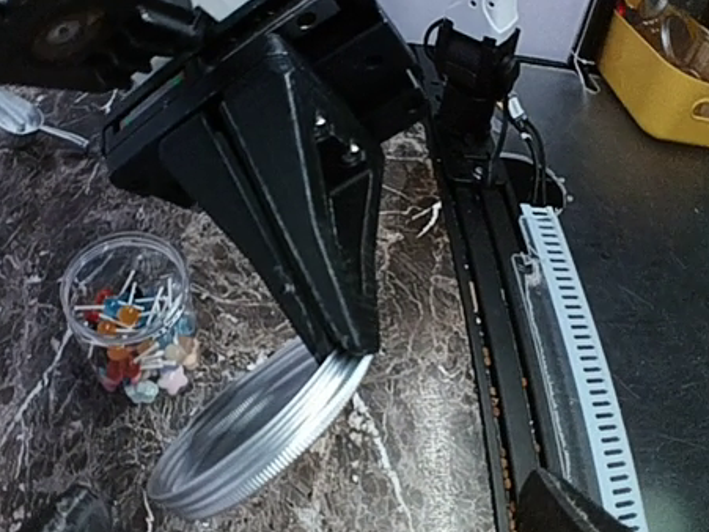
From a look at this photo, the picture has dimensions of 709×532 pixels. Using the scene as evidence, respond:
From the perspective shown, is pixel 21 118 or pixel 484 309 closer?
pixel 484 309

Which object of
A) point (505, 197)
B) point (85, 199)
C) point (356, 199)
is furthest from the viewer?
point (505, 197)

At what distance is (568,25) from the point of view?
0.740 meters

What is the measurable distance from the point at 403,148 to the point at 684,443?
417 millimetres

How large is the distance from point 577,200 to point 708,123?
0.293 m

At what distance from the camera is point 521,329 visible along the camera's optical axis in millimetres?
453

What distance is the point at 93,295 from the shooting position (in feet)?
1.158

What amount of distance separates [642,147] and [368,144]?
2.086ft

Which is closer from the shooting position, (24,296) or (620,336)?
(24,296)

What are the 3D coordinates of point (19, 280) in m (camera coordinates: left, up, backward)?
(0.295, -0.017, -0.414)

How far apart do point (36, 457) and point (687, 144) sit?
2.851ft

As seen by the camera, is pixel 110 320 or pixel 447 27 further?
pixel 447 27

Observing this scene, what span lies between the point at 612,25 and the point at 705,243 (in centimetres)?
36.1

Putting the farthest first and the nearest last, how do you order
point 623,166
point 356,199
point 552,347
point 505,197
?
point 623,166, point 505,197, point 552,347, point 356,199

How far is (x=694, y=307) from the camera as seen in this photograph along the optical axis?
491 millimetres

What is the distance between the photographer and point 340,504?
1.128 ft

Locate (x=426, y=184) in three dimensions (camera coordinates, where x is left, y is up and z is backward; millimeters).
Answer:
(-76, 84, -557)

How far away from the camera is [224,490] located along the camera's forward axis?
0.125 m

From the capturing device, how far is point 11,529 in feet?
0.942

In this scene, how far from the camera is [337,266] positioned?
141 millimetres

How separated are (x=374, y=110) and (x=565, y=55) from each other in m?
0.745

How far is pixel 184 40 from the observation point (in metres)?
0.119

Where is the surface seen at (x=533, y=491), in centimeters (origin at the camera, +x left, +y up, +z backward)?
(-3.4, -4.3, -9.3)
